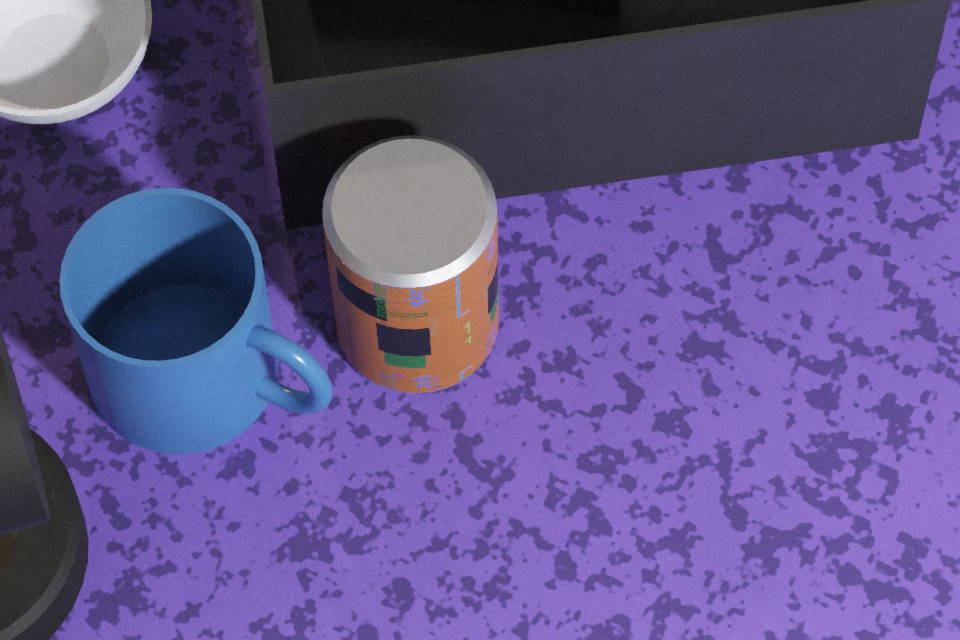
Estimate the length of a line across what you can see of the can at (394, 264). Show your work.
True span ~ 7.2 cm
Opposite edges: (329, 267), (497, 260)
Span in pixels = sqrt((497 - 329)**2 + (267 - 260)**2) = 168 px
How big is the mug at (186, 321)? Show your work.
True span ~ 12.0 cm
Opposite edges: (142, 191), (228, 441)
Span in pixels = sqrt((228 - 142)**2 + (441 - 191)**2) = 264 px
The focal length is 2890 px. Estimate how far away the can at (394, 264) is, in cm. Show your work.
Distance from the camera = focal length * true span / span in pixels = 2890 * 7.2 / 168 = 123.9 cm
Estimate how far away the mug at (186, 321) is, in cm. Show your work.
Distance from the camera = focal length * true span / span in pixels = 2890 * 12.0 / 264 = 131.4 cm
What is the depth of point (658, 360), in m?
1.307
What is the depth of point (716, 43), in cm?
125.5
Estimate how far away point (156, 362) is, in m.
1.211
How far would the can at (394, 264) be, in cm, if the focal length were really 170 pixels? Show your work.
Distance from the camera = focal length * true span / span in pixels = 170 * 7.2 / 168 = 7.3 cm
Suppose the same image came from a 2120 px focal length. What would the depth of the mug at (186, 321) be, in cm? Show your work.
Distance from the camera = focal length * true span / span in pixels = 2120 * 12.0 / 264 = 96.4 cm
